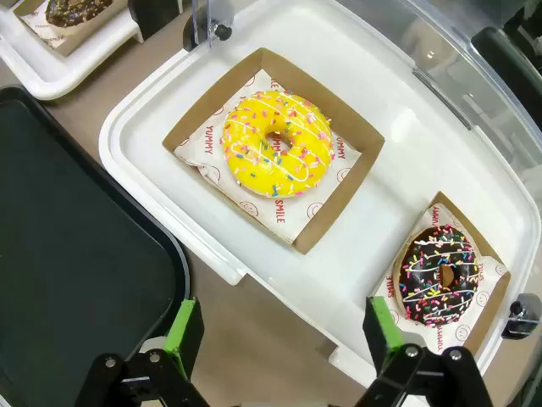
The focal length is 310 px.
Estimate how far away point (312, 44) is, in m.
0.30
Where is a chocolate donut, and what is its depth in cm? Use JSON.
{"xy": [439, 273], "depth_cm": 23.4}
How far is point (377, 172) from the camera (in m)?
0.28
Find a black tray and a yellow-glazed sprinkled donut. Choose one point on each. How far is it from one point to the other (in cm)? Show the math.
Black tray: pixel (95, 280), depth ≈ 23.1 cm
Yellow-glazed sprinkled donut: pixel (269, 173), depth ≈ 22.7 cm
Difference across the image ≈ 17.6 cm
Depth difference = 23.1 - 22.7 = 0.4 cm
Distance = √(difference across the image² + depth difference²) = √(17.6² + 0.4²) = 17.6 cm
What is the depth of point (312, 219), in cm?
25.6
